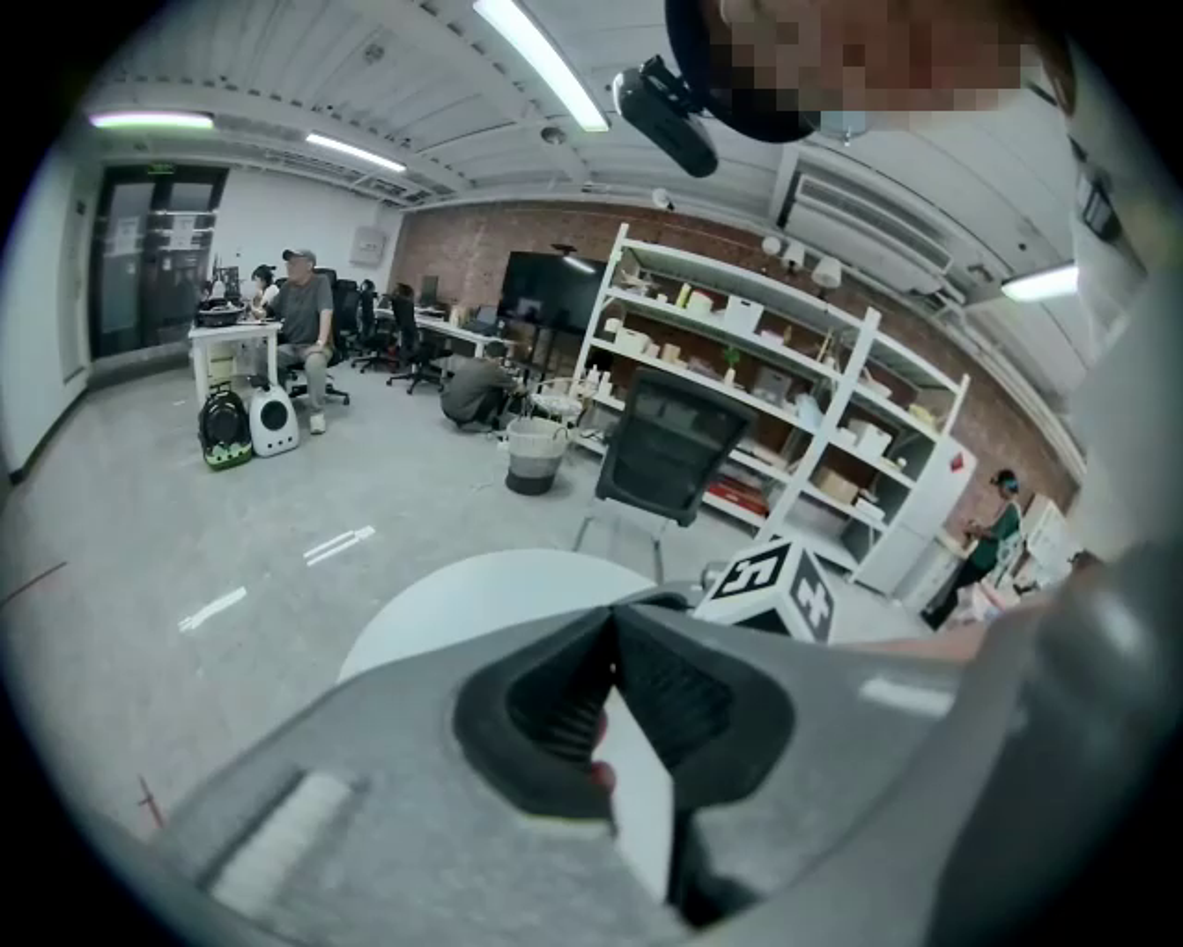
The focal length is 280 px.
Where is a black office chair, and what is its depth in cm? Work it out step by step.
Location: (664, 455)
Opposite edges: (610, 441), (701, 493)
Size in pixels = sqrt((701 - 610)^2 + (493 - 441)^2) = 105 px
True size: about 43.8 cm
Distance = focal length * true size / size in pixels = 280 * 43.8 / 105 = 116.8 cm
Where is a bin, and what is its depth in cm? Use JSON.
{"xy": [535, 455], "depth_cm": 155.5}
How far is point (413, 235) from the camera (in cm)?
291.6
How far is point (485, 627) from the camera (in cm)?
30.3
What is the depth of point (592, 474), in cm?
220.8
